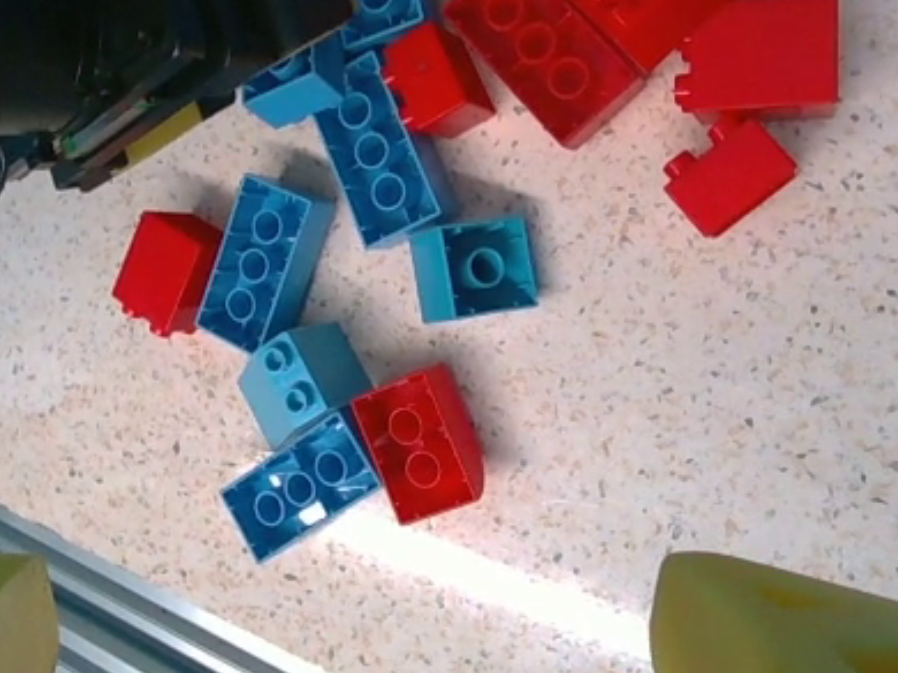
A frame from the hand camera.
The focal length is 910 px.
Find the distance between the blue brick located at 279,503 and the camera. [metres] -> 0.339
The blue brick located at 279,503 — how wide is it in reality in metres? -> 0.031
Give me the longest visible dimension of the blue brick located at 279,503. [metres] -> 0.058
